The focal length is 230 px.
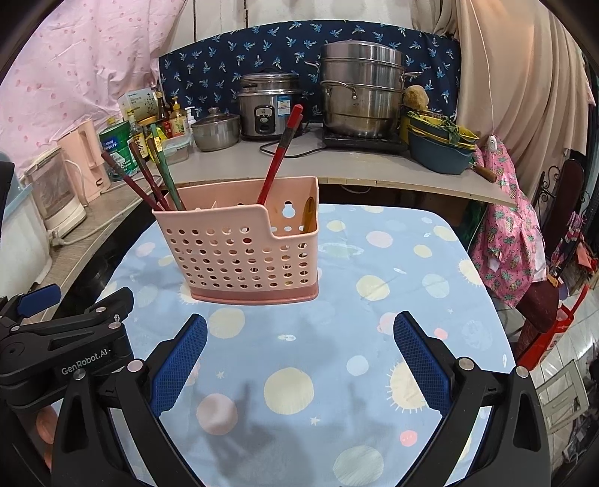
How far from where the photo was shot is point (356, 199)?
2.010 ft

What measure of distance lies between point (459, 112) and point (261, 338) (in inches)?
42.94

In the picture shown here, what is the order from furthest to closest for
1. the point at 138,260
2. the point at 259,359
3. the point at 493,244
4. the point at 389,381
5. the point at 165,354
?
the point at 493,244, the point at 138,260, the point at 259,359, the point at 389,381, the point at 165,354

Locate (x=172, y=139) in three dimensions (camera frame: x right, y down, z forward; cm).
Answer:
(-48.9, -42.3, 70.6)

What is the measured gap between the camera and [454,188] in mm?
504

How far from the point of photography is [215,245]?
0.784ft

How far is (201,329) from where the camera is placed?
0.103m

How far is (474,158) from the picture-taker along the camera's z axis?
0.720 metres

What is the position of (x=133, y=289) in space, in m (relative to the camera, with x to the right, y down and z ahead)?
(-0.285, 0.065, 0.317)

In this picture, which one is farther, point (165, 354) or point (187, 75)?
point (187, 75)

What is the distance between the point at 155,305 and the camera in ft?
0.968

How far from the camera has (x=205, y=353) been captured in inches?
9.53

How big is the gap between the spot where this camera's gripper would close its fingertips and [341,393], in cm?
14.0

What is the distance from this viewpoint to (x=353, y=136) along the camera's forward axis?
2.143 ft

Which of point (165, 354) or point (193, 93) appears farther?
point (193, 93)

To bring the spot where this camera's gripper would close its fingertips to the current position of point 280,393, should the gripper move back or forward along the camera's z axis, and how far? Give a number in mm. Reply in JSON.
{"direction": "forward", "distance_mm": 80}

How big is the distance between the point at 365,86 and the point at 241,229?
1.914ft

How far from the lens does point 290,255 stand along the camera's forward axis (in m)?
0.253

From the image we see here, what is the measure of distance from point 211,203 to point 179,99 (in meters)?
1.072

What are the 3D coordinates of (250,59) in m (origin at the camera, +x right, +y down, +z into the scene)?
(-0.223, -0.849, 0.744)

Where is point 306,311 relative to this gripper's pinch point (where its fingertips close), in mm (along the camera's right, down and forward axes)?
(6, 39, 159)

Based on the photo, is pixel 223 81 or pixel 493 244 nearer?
pixel 493 244

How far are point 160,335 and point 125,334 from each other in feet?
0.708

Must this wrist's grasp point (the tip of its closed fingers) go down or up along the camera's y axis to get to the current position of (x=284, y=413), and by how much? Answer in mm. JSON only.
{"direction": "down", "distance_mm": 126}

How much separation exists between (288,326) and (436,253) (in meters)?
0.278

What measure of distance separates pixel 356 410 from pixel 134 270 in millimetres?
419

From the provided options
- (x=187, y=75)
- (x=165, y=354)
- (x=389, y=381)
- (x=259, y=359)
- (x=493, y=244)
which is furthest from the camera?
(x=187, y=75)
